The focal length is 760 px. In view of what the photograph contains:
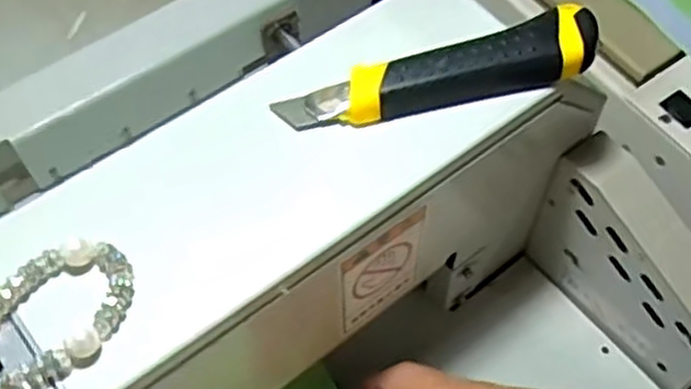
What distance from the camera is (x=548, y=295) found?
1.755 ft

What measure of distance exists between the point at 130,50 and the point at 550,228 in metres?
0.341

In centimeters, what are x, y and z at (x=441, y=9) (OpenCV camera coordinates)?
(5.3, -10.0, 41.7)

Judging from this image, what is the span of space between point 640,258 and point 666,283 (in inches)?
0.83

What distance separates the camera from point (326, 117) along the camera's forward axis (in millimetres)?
366

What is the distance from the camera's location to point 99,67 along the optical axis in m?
0.593

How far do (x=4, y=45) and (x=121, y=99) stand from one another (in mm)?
152

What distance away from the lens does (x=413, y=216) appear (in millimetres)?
369

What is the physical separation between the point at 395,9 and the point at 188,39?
0.242 m

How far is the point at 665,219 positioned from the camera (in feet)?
1.453

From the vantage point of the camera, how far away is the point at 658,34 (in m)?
0.650

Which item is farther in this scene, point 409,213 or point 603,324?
point 603,324

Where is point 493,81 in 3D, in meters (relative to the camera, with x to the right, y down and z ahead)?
(0.072, -0.055, 0.371)

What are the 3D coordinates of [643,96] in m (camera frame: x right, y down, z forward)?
(0.244, -0.080, 0.612)

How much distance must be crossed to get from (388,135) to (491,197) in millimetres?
101

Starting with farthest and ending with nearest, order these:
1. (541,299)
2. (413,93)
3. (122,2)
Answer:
1. (122,2)
2. (541,299)
3. (413,93)

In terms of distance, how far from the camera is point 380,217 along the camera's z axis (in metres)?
0.354

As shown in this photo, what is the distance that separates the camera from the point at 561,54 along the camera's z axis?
37.1 centimetres

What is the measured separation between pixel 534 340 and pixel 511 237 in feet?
0.266

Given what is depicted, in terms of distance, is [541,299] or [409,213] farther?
[541,299]

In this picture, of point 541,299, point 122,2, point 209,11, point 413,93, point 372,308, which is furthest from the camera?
point 122,2

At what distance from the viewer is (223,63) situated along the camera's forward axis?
0.621 metres

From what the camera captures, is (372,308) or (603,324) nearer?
(372,308)
